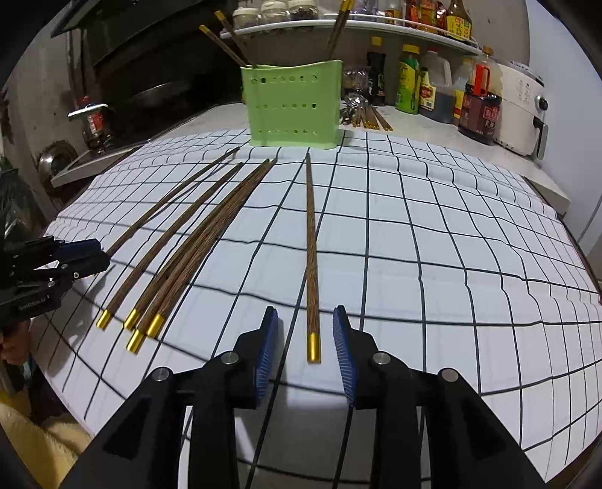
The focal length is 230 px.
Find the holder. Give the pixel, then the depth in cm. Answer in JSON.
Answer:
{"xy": [295, 105], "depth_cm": 27.4}

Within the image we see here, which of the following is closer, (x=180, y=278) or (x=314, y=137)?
(x=180, y=278)

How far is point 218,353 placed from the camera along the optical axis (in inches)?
4.60

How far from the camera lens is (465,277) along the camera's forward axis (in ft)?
0.47

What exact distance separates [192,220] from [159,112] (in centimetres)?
67.6

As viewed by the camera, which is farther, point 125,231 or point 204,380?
point 125,231

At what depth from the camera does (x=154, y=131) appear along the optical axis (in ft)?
1.71

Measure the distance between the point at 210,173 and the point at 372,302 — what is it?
0.25 metres

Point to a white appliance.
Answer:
[521, 109]

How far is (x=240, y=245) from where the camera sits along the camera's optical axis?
0.17 meters

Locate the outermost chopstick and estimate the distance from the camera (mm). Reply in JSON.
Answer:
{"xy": [311, 256], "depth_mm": 163}

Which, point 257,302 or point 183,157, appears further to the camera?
point 183,157

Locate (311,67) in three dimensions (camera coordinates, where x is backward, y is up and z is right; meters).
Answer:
(-0.225, 0.244, 0.010)

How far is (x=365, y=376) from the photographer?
0.07m

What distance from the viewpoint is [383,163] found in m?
0.26

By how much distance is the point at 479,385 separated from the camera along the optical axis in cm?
9.1

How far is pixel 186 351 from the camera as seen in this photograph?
0.382 ft

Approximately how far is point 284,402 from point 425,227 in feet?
0.58

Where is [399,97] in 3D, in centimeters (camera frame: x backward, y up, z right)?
(-55.4, 50.0, 30.0)

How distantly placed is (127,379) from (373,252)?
193mm
